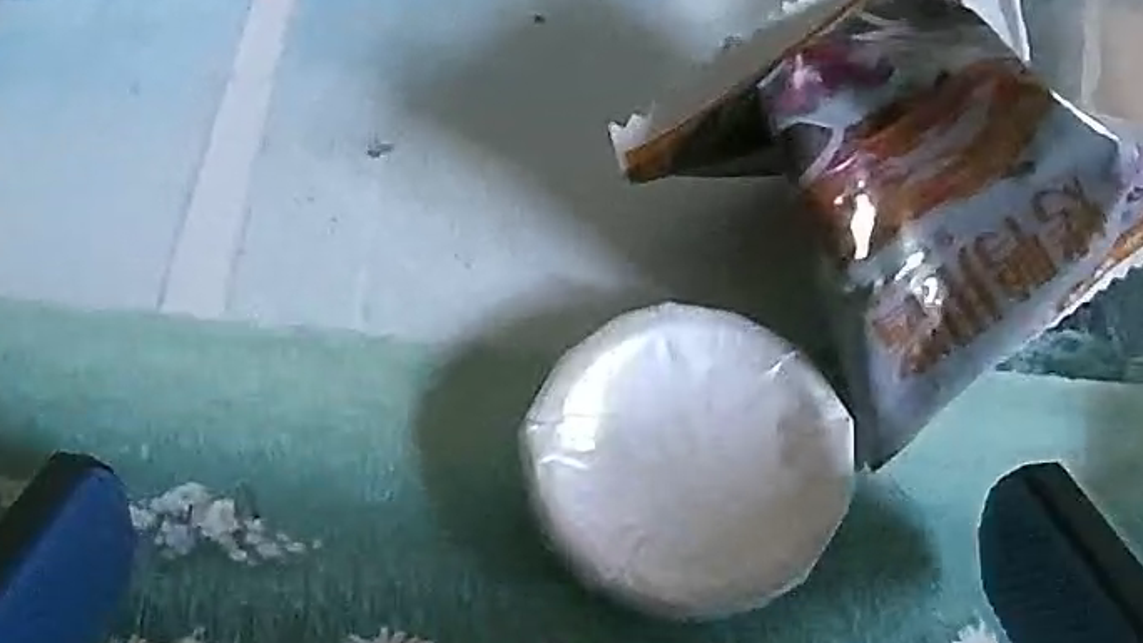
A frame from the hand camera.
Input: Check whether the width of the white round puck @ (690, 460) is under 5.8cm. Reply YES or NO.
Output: YES.
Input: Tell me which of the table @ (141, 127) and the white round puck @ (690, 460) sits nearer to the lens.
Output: The white round puck.
